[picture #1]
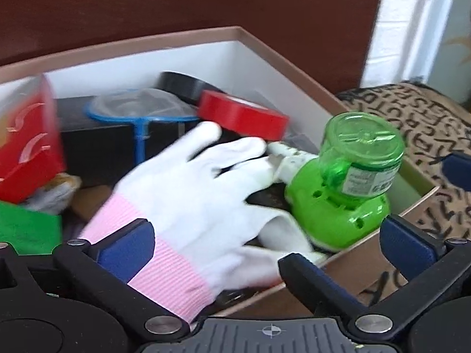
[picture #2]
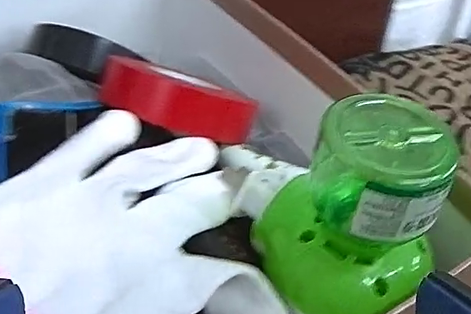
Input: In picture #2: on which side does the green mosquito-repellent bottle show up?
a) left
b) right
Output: b)
